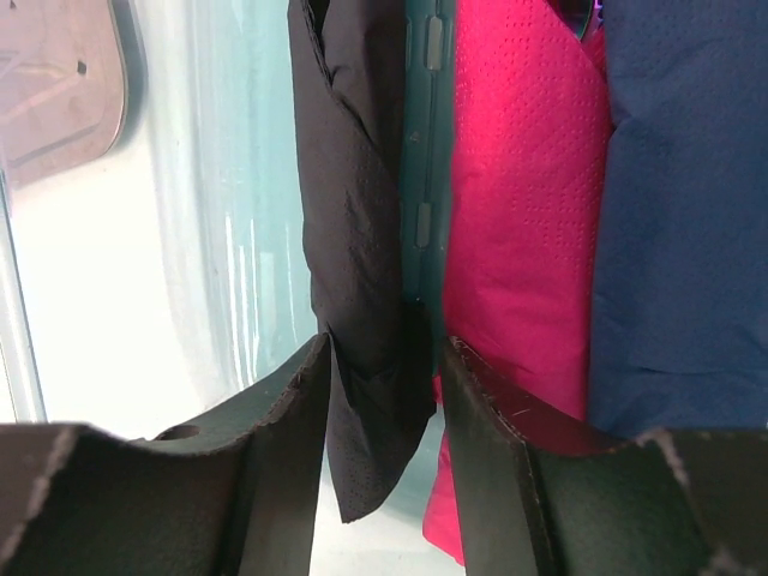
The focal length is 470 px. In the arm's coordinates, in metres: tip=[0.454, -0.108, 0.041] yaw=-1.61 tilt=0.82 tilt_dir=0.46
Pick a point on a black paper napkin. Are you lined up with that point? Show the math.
Black paper napkin: at (354, 240)
Going straight down, the gripper lands at: (385, 344)
Error right in the picture ≈ 0.000 m
Error up in the picture ≈ 0.034 m
Picture right, in the arm's axes = (cos(yaw), sin(yaw)) = (cos(-1.61), sin(-1.61)) = (-0.039, -0.999)
Picture up, in the arm's axes = (-sin(yaw), cos(yaw)) = (0.999, -0.039)
Move = error right × picture right + error up × picture up = 0.000 × (-0.039, -0.999) + 0.034 × (0.999, -0.039) = (0.034, -0.001) m
New position = tip + move = (0.454, -0.108) + (0.034, -0.001) = (0.488, -0.109) m
Distance to move = √(0.034² + (-0.001)²) = 0.034 m
Lined up (within 0.02 m)? 0.034 ≥ 0.02, so no
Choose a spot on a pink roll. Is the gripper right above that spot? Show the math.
Pink roll: at (517, 240)
Going straight down, the gripper lands at: (385, 344)
Error right in the picture ≈ 0.043 m
Error up in the picture ≈ 0.035 m
Picture right, in the arm's axes = (cos(yaw), sin(yaw)) = (cos(-1.61), sin(-1.61)) = (-0.039, -0.999)
Picture up, in the arm's axes = (-sin(yaw), cos(yaw)) = (0.999, -0.039)
Move = error right × picture right + error up × picture up = 0.043 × (-0.039, -0.999) + 0.035 × (0.999, -0.039) = (0.033, -0.044) m
New position = tip + move = (0.454, -0.108) + (0.033, -0.044) = (0.487, -0.152) m
Distance to move = √(0.033² + (-0.044)²) = 0.055 m
Lined up (within 0.02 m)? 0.055 ≥ 0.02, so no
